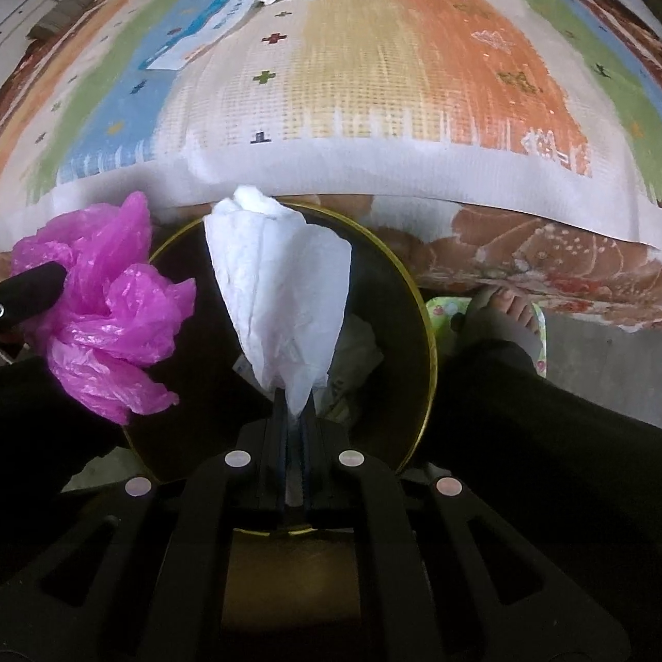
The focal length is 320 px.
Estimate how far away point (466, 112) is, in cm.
14.5
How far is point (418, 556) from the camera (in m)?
0.045
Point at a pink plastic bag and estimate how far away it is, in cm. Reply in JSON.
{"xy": [116, 319], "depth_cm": 10.7}
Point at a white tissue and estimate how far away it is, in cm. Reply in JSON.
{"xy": [282, 272], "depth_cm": 13.3}
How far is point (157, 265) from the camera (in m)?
0.244
